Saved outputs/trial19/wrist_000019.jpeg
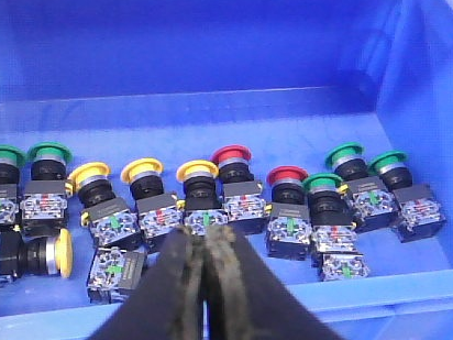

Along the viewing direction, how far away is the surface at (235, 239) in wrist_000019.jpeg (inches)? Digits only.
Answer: 4.2
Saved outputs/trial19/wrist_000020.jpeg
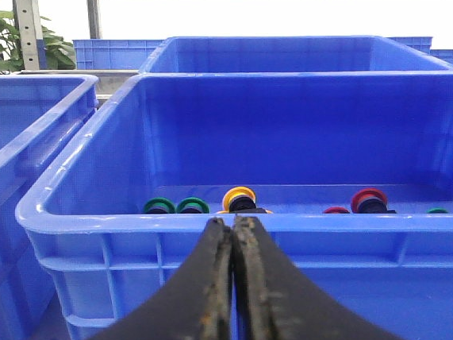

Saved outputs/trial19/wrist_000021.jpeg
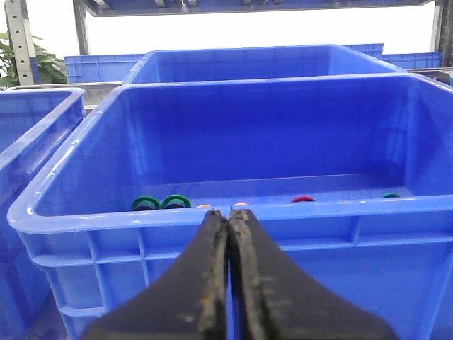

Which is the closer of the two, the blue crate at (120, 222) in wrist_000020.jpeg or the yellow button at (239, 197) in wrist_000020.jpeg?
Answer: blue crate
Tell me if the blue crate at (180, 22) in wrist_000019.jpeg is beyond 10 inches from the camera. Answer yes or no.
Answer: Yes.
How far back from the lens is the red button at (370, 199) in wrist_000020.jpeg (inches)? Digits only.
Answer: 16.5
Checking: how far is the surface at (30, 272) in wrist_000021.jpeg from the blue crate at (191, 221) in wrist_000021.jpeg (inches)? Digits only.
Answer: 7.8
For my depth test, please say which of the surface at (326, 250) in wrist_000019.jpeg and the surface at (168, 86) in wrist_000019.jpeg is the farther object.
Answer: surface at (168, 86) in wrist_000019.jpeg
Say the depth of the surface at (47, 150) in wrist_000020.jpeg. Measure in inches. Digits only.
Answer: 13.1
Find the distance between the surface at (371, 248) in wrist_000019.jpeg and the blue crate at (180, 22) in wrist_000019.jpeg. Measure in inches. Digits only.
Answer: 10.4
